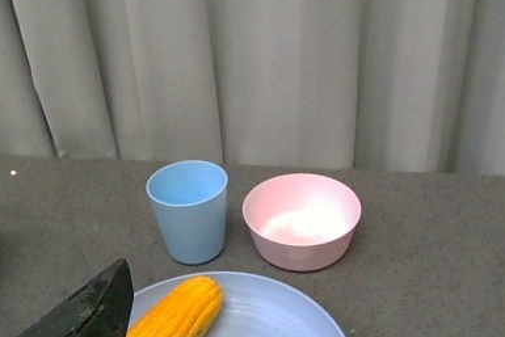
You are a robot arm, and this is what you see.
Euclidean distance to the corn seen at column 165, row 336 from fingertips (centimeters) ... 32.8
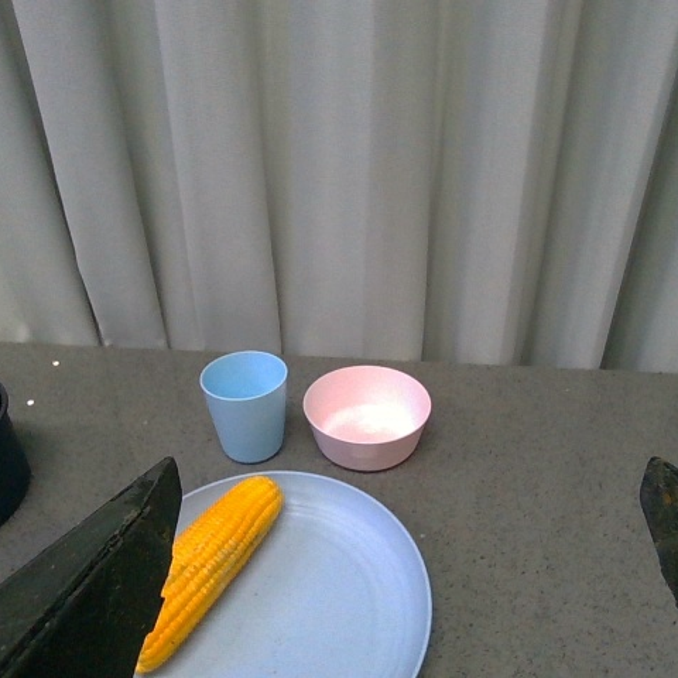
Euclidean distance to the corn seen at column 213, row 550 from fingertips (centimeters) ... 32.1
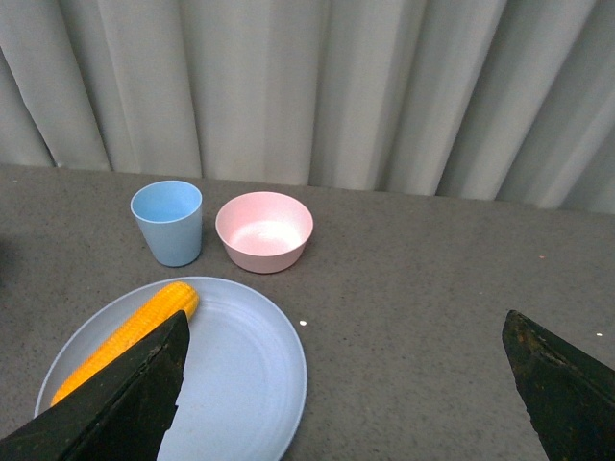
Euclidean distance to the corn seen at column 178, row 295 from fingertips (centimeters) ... 31.3
